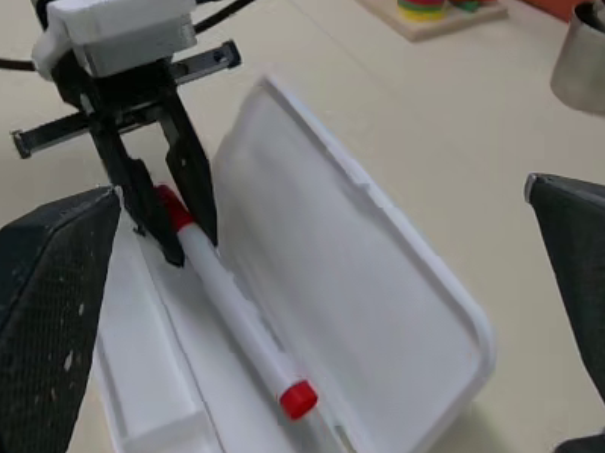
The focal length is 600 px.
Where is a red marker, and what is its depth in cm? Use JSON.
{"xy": [272, 362], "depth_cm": 24.8}
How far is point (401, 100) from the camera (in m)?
0.490
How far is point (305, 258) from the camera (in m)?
0.293
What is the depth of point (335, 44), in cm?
55.9
